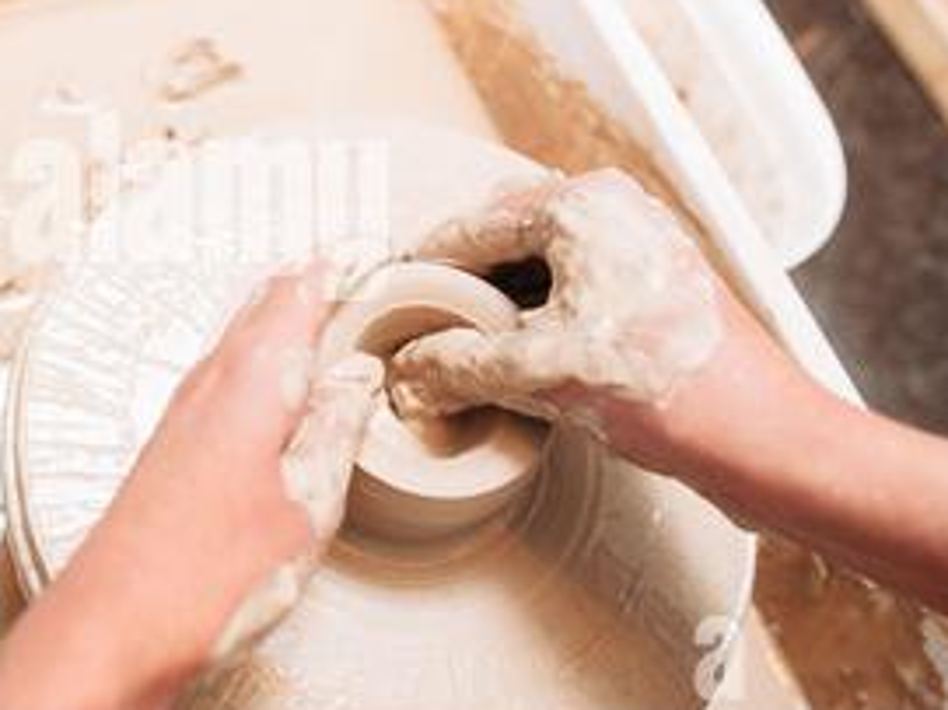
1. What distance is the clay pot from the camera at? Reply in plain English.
Roughly 808 mm.
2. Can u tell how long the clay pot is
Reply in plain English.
It measures roughly 97 mm.
